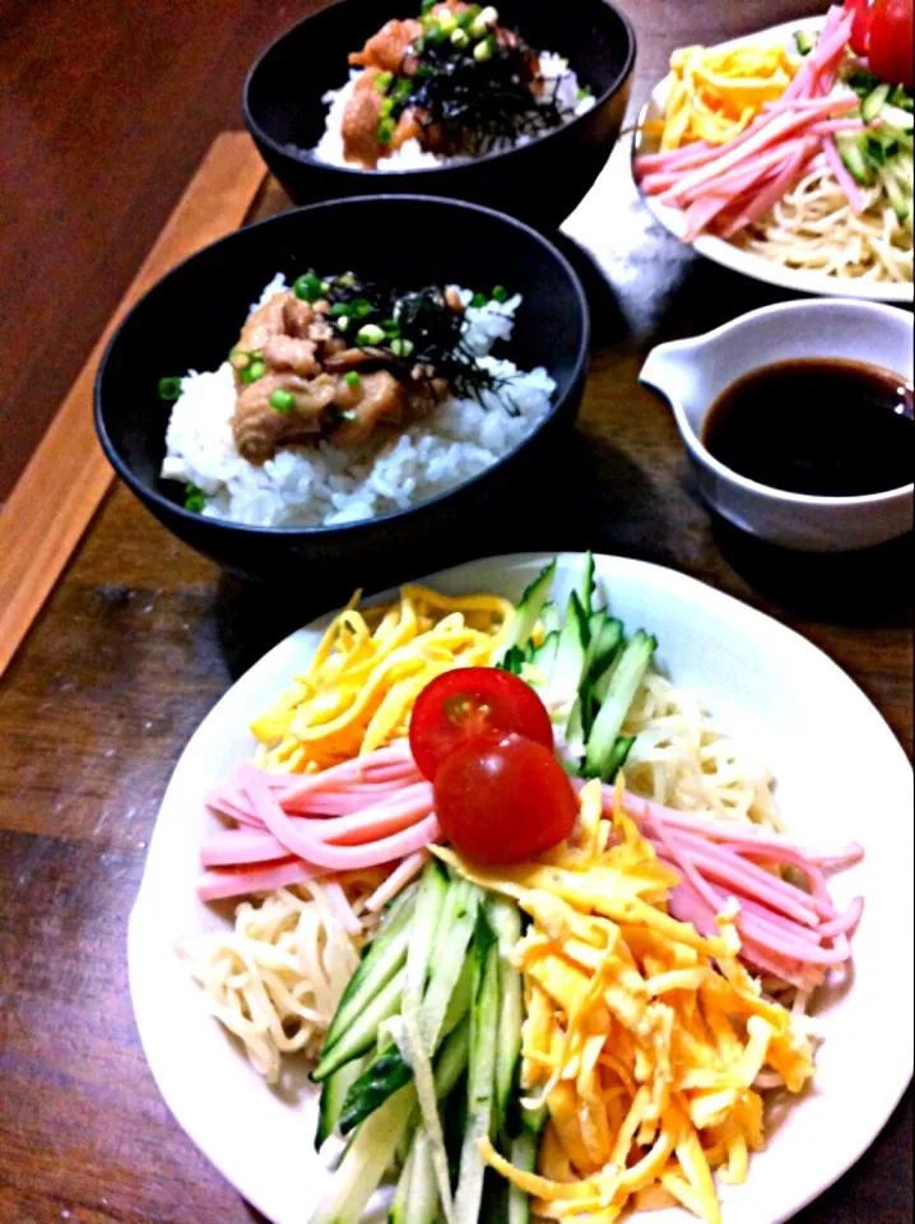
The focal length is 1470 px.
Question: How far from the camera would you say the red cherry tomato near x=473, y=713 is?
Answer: ~0.332 m.

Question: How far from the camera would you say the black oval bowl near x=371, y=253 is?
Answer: ~0.424 m.

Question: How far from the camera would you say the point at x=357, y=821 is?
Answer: ~0.341 m.

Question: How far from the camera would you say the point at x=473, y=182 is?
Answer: ~0.412 m.

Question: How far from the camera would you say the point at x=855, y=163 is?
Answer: ~0.287 m.

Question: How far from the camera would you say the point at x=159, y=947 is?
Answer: ~0.338 m.

